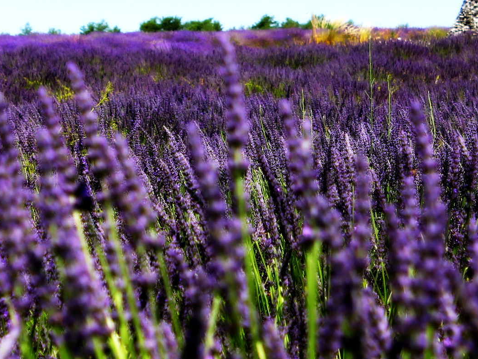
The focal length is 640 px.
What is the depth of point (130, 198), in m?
0.40
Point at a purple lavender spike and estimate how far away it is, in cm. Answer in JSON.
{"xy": [70, 262], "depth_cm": 32.4}
